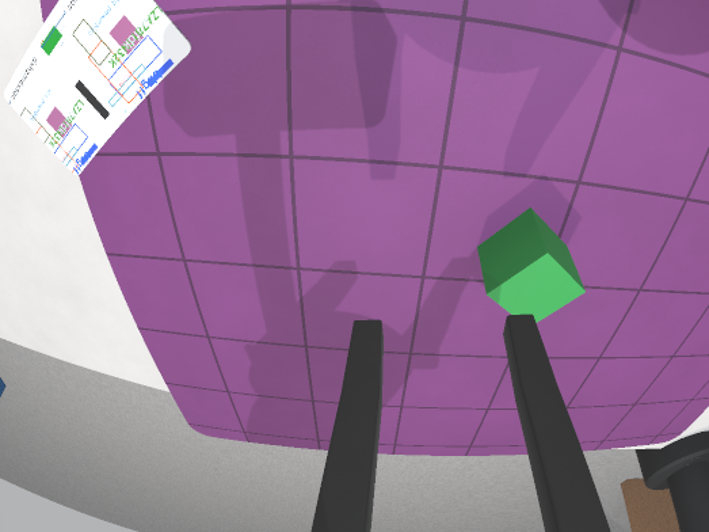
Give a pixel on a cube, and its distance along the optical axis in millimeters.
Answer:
(529, 268), 153 millimeters

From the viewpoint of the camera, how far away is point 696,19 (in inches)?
4.25

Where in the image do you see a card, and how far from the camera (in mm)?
(94,60), 140 mm

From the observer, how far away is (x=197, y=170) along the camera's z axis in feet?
0.560

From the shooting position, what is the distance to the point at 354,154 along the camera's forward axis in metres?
0.161

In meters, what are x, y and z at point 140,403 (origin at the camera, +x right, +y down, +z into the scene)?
(-0.874, 0.548, 1.640)

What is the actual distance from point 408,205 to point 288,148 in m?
0.051

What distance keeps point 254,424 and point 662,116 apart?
0.302 meters

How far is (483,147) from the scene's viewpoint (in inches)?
6.07

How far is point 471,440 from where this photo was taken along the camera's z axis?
29.9 centimetres

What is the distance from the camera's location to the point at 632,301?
0.199m

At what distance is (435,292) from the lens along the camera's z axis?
0.204 m

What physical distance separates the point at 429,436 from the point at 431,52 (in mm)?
250

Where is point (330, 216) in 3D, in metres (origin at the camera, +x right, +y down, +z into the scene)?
(-0.010, -0.020, 0.181)

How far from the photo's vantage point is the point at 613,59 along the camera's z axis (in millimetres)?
125

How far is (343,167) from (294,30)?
0.054m
